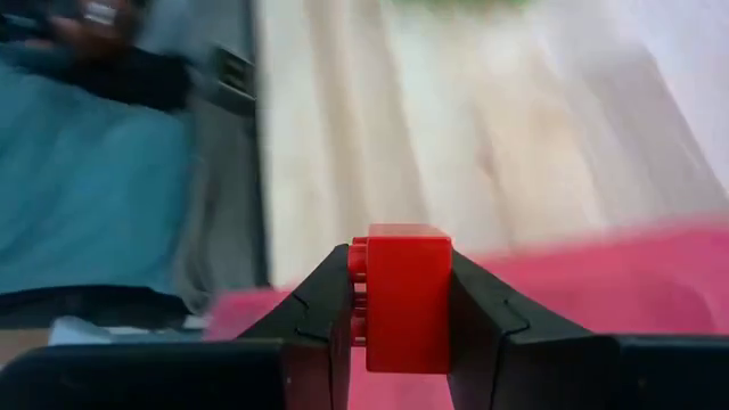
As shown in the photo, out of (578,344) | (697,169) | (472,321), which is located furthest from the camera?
(697,169)

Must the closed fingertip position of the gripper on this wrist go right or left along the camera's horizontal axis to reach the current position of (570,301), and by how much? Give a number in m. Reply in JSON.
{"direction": "right", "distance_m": 0.094}

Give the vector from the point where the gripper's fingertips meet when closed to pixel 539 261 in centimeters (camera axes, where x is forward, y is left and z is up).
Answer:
(8.9, -8.5, -1.3)

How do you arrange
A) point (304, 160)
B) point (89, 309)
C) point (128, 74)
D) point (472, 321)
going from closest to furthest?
1. point (472, 321)
2. point (304, 160)
3. point (89, 309)
4. point (128, 74)

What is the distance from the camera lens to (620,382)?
0.121 feet

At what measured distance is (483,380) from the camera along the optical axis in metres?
0.07

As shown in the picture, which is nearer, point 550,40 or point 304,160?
point 550,40

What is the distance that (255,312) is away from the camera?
22.3 cm

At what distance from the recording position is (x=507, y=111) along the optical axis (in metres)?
0.23

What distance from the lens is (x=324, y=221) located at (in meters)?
0.29

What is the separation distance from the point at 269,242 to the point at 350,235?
8.4cm

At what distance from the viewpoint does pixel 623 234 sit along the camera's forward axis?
0.592ft

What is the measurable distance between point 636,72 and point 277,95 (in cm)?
27.8

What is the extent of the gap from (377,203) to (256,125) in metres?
0.16

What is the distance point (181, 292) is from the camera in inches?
25.99

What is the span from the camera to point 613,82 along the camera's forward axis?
19.6 centimetres

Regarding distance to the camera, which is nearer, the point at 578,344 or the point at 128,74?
the point at 578,344

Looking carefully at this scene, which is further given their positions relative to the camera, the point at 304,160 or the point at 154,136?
the point at 154,136

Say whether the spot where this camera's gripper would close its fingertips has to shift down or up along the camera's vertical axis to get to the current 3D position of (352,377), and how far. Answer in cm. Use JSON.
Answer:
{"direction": "down", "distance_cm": 9.3}

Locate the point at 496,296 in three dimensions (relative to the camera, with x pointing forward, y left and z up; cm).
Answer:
(7.2, -2.6, -1.8)

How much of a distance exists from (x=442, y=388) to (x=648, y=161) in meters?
0.16

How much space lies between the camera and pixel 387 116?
275 millimetres

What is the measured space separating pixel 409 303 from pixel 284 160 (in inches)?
10.28

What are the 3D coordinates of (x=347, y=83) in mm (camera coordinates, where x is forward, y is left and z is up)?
(304, 11, 97)

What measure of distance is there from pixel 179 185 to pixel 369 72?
1.750 feet

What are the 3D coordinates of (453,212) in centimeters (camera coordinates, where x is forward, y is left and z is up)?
(23.2, -5.7, -0.6)

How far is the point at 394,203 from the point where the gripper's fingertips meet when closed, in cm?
14.9
